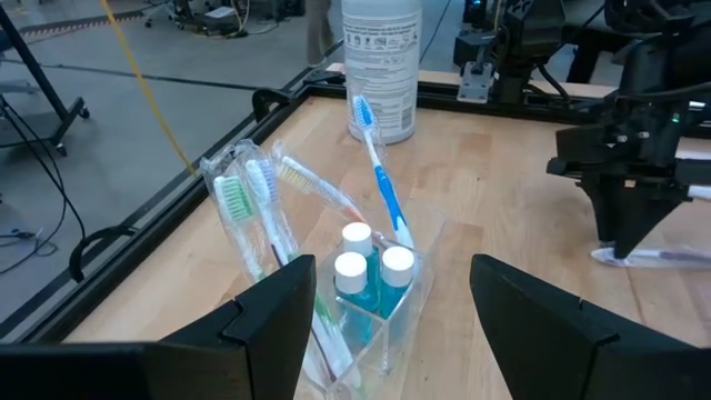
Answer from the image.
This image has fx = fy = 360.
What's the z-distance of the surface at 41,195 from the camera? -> 186.3 centimetres
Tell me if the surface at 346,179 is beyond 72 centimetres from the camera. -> No
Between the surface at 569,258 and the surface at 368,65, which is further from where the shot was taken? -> The surface at 368,65
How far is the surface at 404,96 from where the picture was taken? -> 50.7 centimetres
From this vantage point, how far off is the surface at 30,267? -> 148.8 centimetres
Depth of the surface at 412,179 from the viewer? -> 48.0 centimetres
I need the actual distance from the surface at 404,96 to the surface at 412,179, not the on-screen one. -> 12.2 centimetres
